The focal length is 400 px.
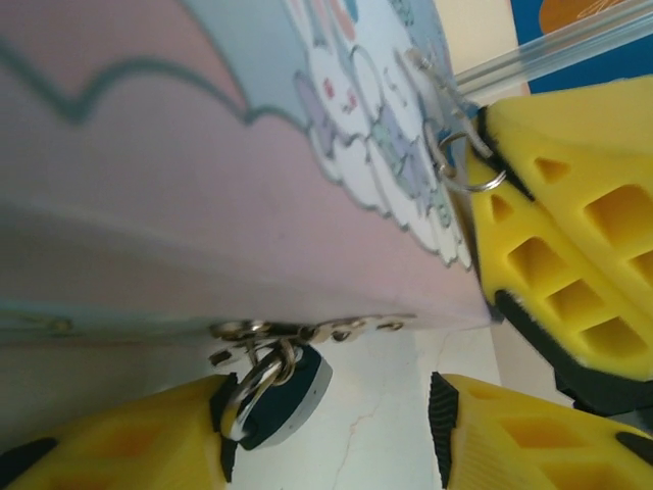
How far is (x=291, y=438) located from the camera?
0.137m

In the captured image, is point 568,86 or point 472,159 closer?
point 472,159

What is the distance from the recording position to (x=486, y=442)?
62 mm

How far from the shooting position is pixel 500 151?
82mm

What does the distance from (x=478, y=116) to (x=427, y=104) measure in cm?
1.3

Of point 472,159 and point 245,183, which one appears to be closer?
point 245,183

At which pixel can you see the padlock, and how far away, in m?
(287, 393), 0.094 m

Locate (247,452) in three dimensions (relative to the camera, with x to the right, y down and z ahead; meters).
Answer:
(-0.024, 0.062, 0.118)

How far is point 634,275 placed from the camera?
0.248 ft

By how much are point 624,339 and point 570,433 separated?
0.034 metres

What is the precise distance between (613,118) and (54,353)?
117mm

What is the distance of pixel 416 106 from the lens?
0.076 meters

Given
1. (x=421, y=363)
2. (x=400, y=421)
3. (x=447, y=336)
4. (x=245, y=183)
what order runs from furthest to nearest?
1. (x=447, y=336)
2. (x=421, y=363)
3. (x=400, y=421)
4. (x=245, y=183)

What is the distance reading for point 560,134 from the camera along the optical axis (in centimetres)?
7.4

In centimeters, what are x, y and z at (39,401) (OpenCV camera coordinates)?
(-5.5, 3.0, 7.6)

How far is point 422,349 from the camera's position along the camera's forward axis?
0.910 ft

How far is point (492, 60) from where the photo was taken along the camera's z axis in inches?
25.05

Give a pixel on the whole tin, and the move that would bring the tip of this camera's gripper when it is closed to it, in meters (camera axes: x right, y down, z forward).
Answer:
(153, 184), offset (-0.013, -0.039, -0.066)

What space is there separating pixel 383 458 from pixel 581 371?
127mm
